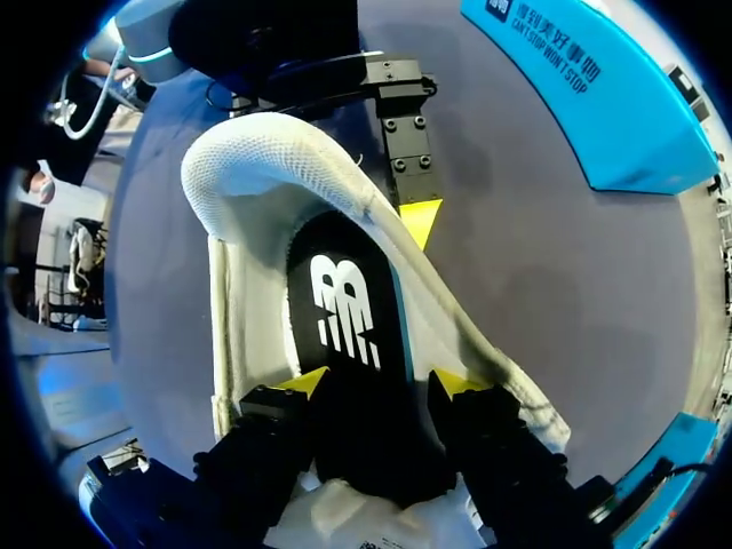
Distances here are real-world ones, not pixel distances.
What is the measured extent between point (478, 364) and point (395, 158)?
0.326 ft

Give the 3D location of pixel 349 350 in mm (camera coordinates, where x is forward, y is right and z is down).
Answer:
(120, -17, 36)

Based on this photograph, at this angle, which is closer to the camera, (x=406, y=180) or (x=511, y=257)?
(x=406, y=180)

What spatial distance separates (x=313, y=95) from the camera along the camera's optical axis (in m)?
0.084

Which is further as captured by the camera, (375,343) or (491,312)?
(491,312)

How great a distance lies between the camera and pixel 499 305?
0.149 meters

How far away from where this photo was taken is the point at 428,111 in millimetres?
164

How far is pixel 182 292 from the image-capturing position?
0.163 meters

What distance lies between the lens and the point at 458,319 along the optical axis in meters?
0.096

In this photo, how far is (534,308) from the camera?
14.7cm

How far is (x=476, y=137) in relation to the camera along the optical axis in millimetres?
160

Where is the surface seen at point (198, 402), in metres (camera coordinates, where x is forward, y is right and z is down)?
(0.155, -0.171, 0.113)

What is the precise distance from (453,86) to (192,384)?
14.63 inches

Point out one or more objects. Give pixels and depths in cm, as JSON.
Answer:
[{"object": "black insole", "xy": [349, 308], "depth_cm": 12.0}]

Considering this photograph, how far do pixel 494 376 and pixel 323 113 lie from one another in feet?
0.504

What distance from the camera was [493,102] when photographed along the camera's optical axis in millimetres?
162

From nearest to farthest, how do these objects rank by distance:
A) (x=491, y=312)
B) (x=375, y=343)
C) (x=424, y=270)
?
(x=424, y=270) → (x=375, y=343) → (x=491, y=312)

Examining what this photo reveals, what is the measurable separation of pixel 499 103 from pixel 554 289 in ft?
0.579
